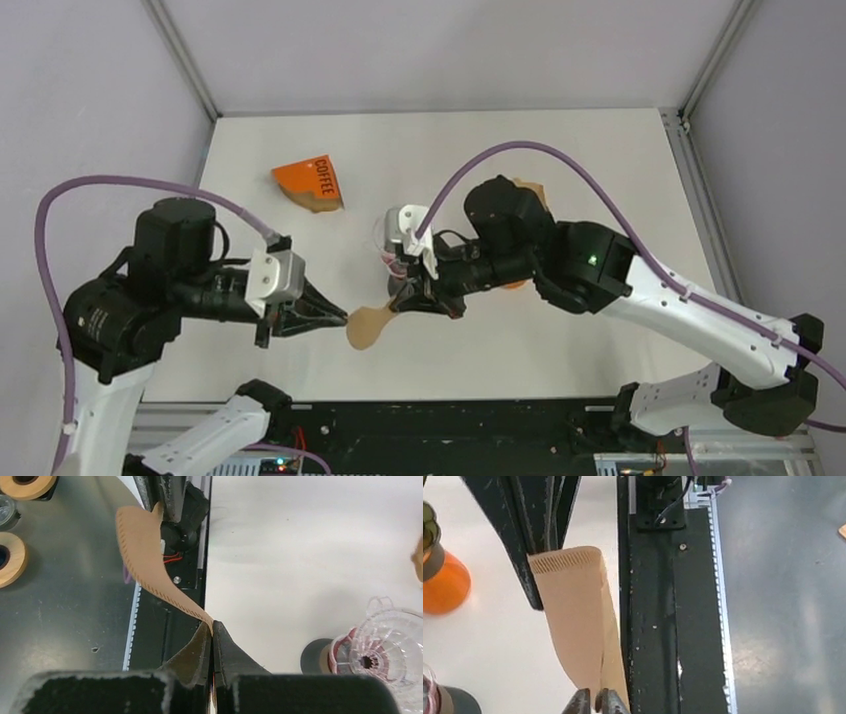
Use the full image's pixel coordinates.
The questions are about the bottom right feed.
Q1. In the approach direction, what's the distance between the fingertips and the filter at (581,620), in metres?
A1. 0.026 metres

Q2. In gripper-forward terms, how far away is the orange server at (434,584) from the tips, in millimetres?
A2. 316 millimetres

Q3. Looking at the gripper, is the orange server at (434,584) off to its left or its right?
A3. left

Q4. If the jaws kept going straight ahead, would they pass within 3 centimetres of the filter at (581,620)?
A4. yes

